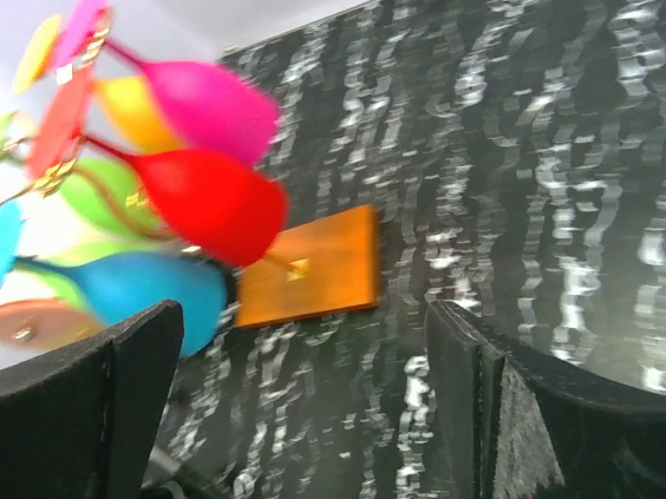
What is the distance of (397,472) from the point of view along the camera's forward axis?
438mm

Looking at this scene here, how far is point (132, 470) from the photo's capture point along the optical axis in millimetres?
107

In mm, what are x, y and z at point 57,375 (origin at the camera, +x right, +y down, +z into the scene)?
(-49, 23, 81)

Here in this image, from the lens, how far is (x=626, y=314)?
364mm

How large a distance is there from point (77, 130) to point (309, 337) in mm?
364

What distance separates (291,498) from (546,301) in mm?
341

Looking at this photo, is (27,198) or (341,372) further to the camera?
(341,372)

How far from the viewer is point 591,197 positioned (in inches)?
16.08

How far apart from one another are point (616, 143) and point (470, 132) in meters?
0.14

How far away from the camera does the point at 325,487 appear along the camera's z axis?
1.576ft

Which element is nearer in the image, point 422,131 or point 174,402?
point 422,131

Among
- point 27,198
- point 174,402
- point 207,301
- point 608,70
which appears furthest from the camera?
point 174,402

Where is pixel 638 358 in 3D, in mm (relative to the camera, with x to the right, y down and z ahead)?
(232, 83, 351)

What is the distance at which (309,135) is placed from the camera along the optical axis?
2.229ft

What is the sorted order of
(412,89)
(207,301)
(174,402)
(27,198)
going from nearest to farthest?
(27,198)
(207,301)
(412,89)
(174,402)

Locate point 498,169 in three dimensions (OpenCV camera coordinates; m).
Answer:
(0.168, -0.081, 0.473)

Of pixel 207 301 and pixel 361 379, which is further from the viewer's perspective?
pixel 361 379

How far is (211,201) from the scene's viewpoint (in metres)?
0.34

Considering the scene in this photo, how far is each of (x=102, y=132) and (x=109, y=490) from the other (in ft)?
2.69

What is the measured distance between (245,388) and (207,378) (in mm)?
84

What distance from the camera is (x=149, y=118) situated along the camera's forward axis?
45.5cm

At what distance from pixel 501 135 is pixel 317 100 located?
0.30 meters

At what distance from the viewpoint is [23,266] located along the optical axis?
0.33 metres
